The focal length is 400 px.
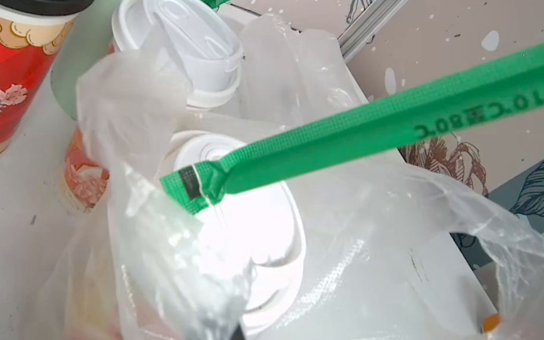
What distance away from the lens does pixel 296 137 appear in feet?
0.347

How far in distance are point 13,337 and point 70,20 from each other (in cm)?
19.2

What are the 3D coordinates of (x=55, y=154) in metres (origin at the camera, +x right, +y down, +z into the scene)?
(-0.192, -0.012, 0.328)

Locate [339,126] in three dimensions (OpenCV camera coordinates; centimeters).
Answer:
(1.5, -1.0, 9.9)

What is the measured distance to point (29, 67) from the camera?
0.214 metres

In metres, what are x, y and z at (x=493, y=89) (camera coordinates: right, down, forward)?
(0.043, -0.016, 0.085)

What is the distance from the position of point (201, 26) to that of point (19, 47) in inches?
4.24

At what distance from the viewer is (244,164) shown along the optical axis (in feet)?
0.368

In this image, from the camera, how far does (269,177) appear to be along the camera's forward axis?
111mm

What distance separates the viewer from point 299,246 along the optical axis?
0.196m

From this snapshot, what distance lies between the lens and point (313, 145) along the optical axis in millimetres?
102

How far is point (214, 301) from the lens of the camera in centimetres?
9.7

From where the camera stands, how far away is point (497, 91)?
0.278ft

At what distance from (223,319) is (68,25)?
0.190 metres

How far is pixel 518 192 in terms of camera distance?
28.93 inches
